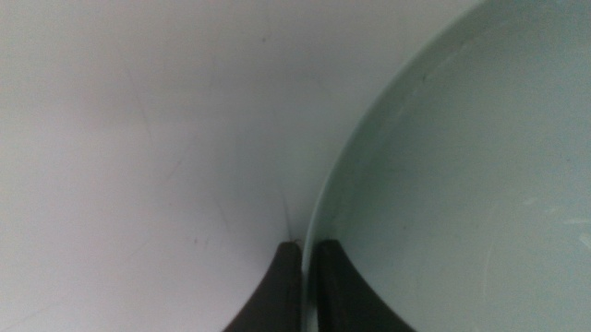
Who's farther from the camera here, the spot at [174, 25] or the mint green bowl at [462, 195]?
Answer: The mint green bowl at [462, 195] is the farther one.
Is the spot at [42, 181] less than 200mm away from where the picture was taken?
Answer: yes
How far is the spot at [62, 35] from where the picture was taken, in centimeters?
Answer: Looks like 9.3cm.
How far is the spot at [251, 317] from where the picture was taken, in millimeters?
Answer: Depth: 78mm.
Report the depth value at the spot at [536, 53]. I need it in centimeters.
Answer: 10.8cm or so.
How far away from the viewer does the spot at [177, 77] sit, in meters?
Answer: 0.098m or so.
